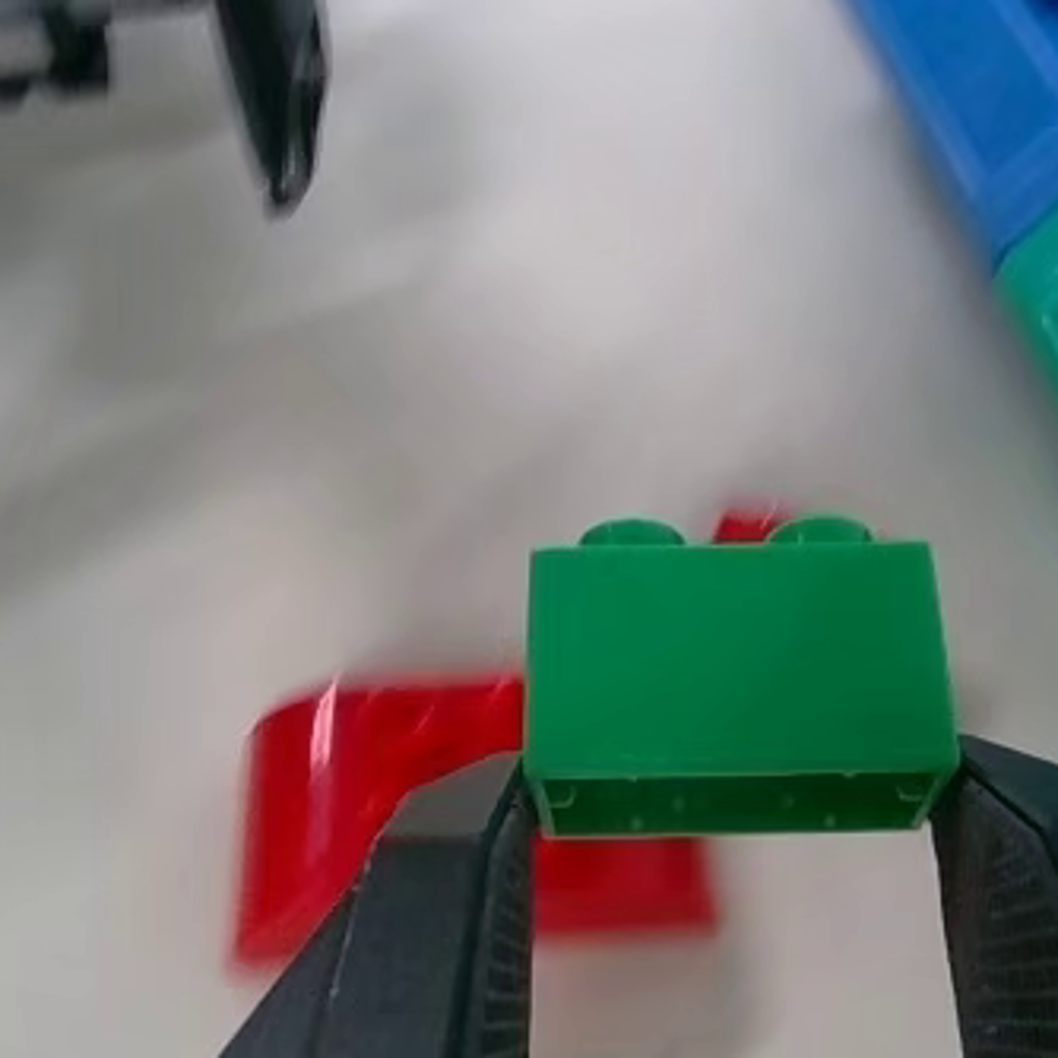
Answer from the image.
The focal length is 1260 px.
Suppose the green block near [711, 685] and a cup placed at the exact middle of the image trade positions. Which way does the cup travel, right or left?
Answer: Right
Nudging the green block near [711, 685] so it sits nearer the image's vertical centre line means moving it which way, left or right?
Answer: Left
